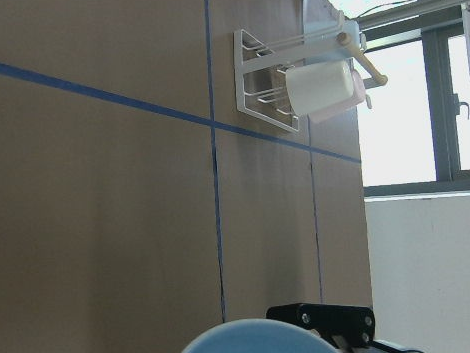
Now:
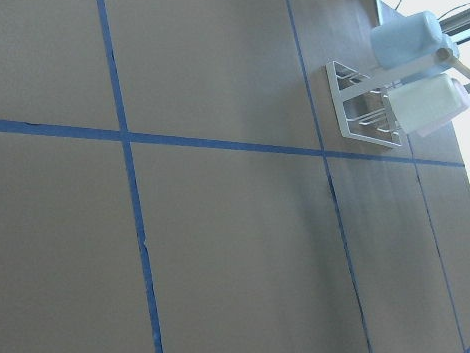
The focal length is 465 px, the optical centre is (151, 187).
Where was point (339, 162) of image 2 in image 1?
[228, 136]
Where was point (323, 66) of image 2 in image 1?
[231, 33]
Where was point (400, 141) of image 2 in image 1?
[298, 126]
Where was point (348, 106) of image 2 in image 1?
[248, 79]
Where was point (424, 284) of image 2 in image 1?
[295, 268]
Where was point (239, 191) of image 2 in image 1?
[102, 146]
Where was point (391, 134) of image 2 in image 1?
[291, 117]
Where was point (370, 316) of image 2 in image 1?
[231, 294]
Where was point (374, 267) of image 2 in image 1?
[245, 246]
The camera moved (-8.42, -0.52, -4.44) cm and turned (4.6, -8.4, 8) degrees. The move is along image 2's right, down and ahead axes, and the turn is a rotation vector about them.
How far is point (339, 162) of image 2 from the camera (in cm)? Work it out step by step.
In image 1: (228, 136)
Lens distortion: small
With the camera's turn undone = (228, 136) rotated by (-4.6, 8.4, -8) degrees = (294, 157)
Disparity in x = 294 - 339 = -45 px
Pixels from centre = 294 - 151 = 143 px
Depth = (focal length * move right - pixels from centre * move ahead) / disparity = (465 * (-8.42) - 143 * (-4.44)) / (-45) = (-3915.3 - (-634.92)) / (-45) = -3280.38 / (-45) = 72.9 cm
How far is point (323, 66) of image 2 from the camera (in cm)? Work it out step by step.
In image 1: (231, 33)
Lens distortion: small
With the camera's turn undone = (231, 33) rotated by (-4.6, 8.4, -8) degrees = (280, 55)
Disparity in x = 280 - 323 = -43 px
Pixels from centre = 280 - 151 = 129 px
Depth = (focal length * move right - pixels from centre * move ahead) / disparity = (465 * (-8.42) - 129 * (-4.44)) / (-43) = (-3915.3 - (-572.76)) / (-43) = -3342.54 / (-43) = 77.7 cm
